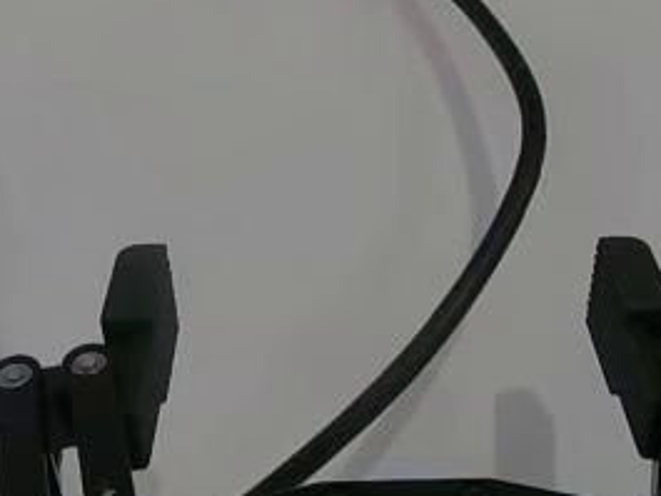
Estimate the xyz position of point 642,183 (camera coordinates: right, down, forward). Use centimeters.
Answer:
(8.7, -1.8, 27.0)

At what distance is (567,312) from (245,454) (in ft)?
0.308

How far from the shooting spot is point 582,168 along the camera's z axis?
27.8 centimetres

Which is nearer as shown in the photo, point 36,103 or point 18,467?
point 18,467

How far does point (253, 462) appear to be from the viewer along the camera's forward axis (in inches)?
10.49

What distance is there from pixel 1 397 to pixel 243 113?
18.7 cm

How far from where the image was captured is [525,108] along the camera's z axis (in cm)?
28.6

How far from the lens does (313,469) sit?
0.856 ft

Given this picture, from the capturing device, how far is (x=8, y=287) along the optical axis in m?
0.317

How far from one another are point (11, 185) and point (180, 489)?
130 mm

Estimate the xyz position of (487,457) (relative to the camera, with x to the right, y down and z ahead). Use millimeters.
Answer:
(40, 52, 251)

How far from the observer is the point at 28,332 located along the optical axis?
306mm

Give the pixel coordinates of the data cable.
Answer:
(532, 115)

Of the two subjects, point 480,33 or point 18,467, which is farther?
point 480,33

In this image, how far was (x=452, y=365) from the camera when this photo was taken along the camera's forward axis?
0.868ft

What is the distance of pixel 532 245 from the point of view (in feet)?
0.895

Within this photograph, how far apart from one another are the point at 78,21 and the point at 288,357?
16.7 cm

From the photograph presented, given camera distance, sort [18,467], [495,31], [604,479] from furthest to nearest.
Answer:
[495,31] → [604,479] → [18,467]
